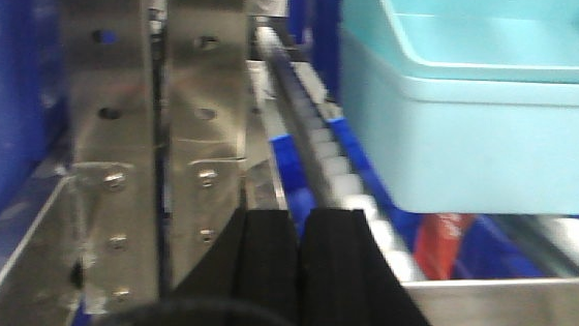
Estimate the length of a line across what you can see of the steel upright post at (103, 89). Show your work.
True span ~ 4.9 cm
Endpoints: (69, 91), (152, 88)
Span in pixels = sqrt((152 - 69)**2 + (91 - 88)**2) = 83 px
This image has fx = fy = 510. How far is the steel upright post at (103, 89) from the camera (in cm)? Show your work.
Distance = focal length * true span / span in pixels = 510 * 4.9 / 83 = 30.1 cm
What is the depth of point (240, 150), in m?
0.35
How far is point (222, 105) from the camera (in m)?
0.33
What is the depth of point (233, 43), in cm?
30.9
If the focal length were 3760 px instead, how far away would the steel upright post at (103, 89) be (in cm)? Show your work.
Distance = focal length * true span / span in pixels = 3760 * 4.9 / 83 = 222.0 cm
